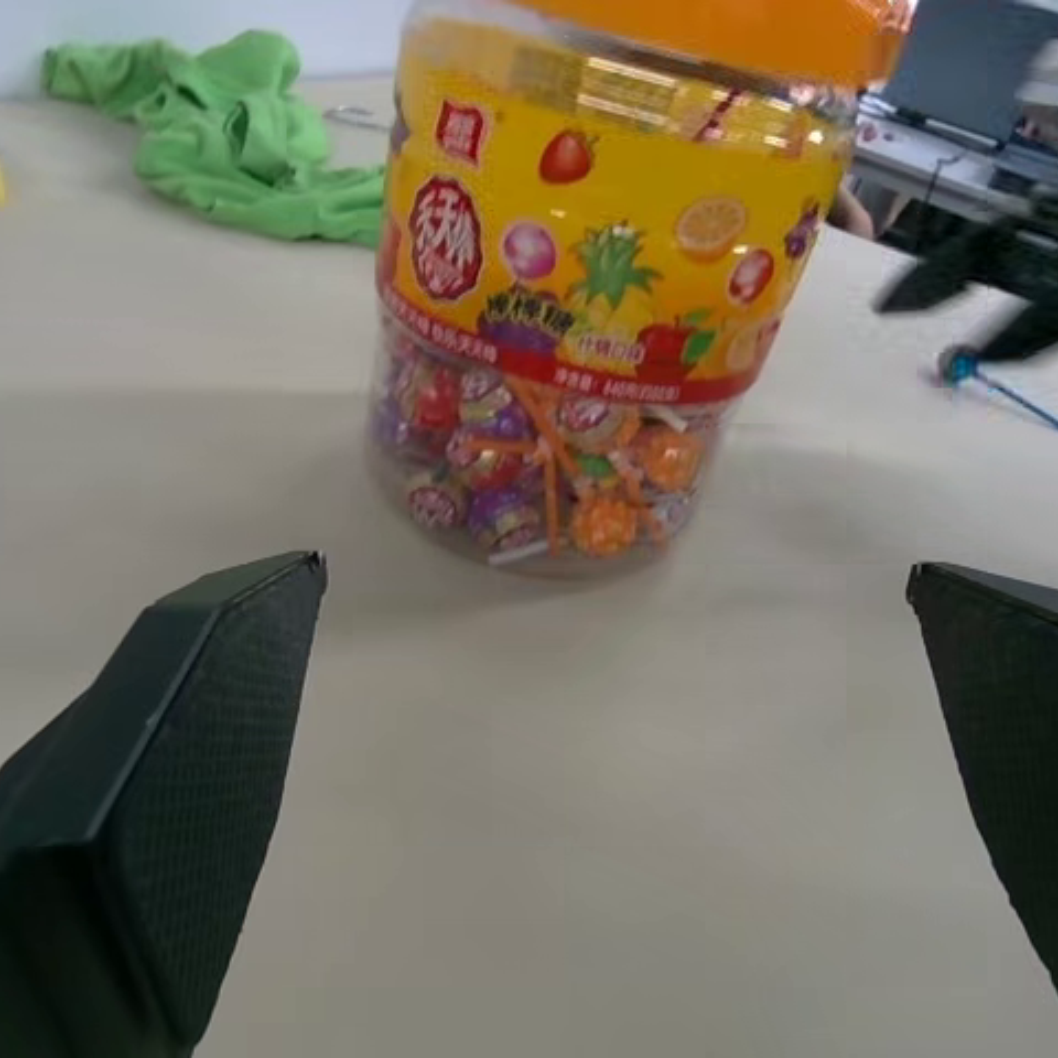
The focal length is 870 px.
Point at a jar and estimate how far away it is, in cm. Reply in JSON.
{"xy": [616, 170], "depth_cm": 21.4}
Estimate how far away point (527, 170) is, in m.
0.221
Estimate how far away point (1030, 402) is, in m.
0.544
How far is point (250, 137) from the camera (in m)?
0.511
